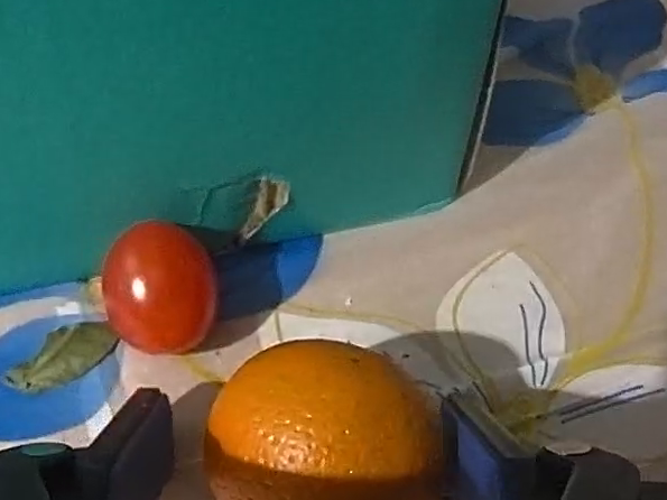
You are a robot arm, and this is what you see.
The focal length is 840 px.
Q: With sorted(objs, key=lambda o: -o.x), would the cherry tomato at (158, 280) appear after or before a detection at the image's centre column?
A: after
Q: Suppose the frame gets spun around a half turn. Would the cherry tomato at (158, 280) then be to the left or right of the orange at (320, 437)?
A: right
